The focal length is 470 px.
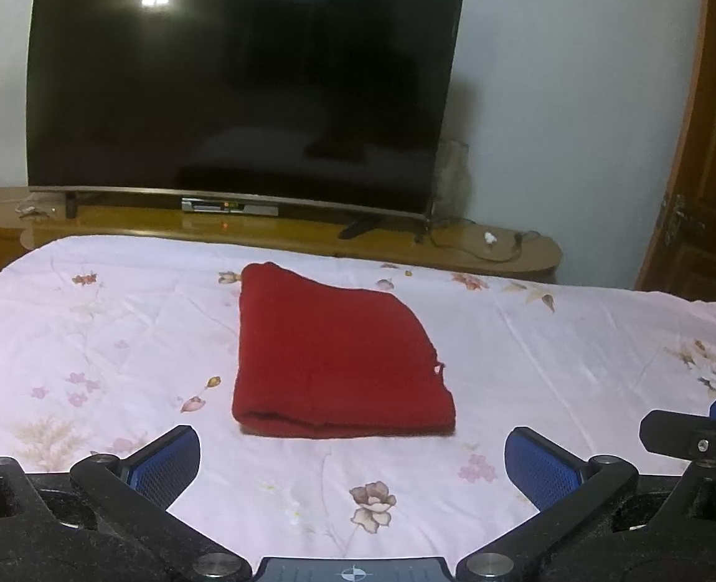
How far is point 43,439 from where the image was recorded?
33.7 cm

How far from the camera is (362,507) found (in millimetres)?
356

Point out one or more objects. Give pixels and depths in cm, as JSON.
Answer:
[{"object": "bed", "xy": [43, 337], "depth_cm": 47.1}, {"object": "long wooden stand", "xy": [292, 231], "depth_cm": 120.3}]

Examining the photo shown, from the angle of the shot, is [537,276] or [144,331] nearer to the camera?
[144,331]

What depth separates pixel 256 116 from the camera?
1124 millimetres

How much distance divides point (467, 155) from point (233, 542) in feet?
4.180

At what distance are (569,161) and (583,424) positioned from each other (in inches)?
48.70

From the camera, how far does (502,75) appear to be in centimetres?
133.8

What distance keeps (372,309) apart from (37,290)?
48.1 cm

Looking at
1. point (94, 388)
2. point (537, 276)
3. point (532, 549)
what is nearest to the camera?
point (532, 549)

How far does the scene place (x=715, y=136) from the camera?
4.137 ft

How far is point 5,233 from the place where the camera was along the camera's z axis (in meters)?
1.017

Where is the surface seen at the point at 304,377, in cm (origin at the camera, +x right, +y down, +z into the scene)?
(-5.2, 8.3, 44.6)

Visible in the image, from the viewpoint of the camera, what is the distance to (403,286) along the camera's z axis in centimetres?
76.9

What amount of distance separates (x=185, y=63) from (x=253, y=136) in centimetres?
27.4

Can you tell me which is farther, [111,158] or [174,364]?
[111,158]

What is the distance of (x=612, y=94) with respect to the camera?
134.9 centimetres

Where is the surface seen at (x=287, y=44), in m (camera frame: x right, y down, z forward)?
(-0.172, -0.618, 1.044)
